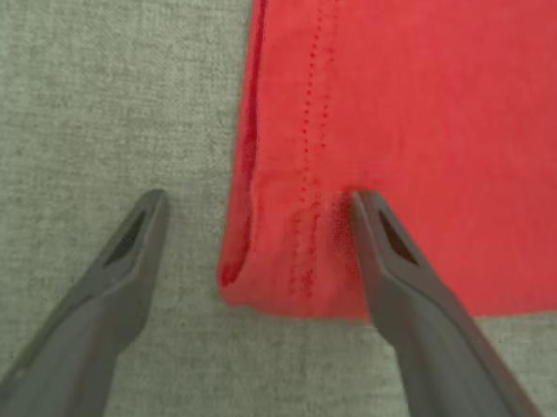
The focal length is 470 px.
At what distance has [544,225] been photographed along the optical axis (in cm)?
11.2

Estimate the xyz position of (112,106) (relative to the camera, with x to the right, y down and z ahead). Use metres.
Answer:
(-0.035, -0.021, 0.093)

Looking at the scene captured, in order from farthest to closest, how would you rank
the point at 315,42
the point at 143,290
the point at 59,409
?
1. the point at 315,42
2. the point at 143,290
3. the point at 59,409

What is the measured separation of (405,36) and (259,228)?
2.28 inches

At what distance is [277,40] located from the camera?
100mm

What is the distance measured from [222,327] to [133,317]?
0.022 m

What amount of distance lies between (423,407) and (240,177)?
0.173 ft

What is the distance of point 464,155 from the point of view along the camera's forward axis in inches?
4.30

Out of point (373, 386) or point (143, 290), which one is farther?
point (373, 386)

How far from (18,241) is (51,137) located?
0.85 inches

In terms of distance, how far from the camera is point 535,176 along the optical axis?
0.113 metres

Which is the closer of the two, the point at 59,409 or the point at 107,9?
the point at 59,409

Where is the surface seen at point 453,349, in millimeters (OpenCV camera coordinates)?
(25, 20, 70)

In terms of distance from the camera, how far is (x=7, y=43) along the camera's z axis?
8.9 cm

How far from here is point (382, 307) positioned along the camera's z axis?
3.31 inches

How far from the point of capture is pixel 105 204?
0.302 feet

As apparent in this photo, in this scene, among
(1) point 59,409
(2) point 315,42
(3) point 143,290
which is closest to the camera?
(1) point 59,409

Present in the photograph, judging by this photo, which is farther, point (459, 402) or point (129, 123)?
point (129, 123)

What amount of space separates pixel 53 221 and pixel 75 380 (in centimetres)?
3.7

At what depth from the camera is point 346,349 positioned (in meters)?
0.102

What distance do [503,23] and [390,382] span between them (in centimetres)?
9.1

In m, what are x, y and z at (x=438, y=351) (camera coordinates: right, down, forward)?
(0.023, 0.021, 0.070)

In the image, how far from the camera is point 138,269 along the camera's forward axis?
0.079 meters
